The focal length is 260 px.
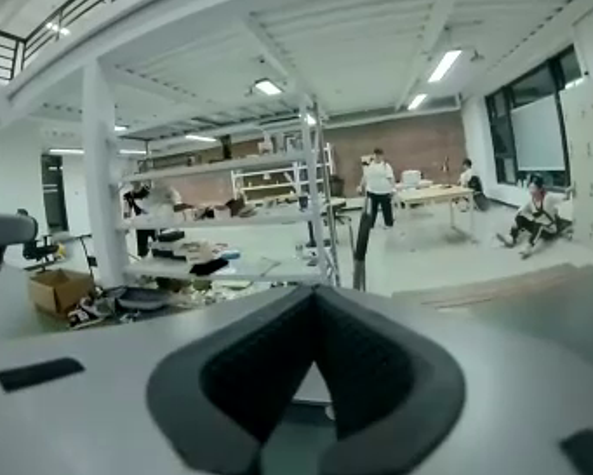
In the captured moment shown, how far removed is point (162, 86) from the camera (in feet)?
10.62

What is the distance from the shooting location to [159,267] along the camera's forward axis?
7.690 feet

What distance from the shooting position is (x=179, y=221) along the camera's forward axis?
2062 millimetres

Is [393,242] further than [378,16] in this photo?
Yes

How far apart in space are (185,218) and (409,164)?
15.474ft

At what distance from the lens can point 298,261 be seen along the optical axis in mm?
2105

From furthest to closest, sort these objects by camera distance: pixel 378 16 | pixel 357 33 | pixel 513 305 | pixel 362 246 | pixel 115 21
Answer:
pixel 357 33, pixel 378 16, pixel 115 21, pixel 513 305, pixel 362 246

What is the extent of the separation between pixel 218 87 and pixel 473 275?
438.3 cm

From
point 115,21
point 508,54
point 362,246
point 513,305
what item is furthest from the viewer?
point 508,54

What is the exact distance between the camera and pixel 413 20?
2.03 m

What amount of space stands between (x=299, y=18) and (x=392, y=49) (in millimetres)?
1509

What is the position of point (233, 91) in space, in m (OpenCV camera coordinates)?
(-1.107, -2.410, 3.907)

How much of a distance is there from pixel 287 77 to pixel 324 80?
1023 millimetres

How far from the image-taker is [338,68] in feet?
10.97

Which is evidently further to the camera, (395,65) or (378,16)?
(395,65)

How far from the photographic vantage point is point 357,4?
5.851 ft

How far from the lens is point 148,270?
226.0 centimetres

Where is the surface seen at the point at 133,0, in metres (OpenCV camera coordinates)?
(-1.469, -1.876, 1.439)

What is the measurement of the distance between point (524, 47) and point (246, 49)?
4.08 metres

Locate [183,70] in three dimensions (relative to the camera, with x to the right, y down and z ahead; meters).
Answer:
(-1.580, -2.143, 2.897)

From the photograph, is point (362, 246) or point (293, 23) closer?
point (362, 246)

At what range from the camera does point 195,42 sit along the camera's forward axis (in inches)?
88.74

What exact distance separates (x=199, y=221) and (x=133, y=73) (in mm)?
2519
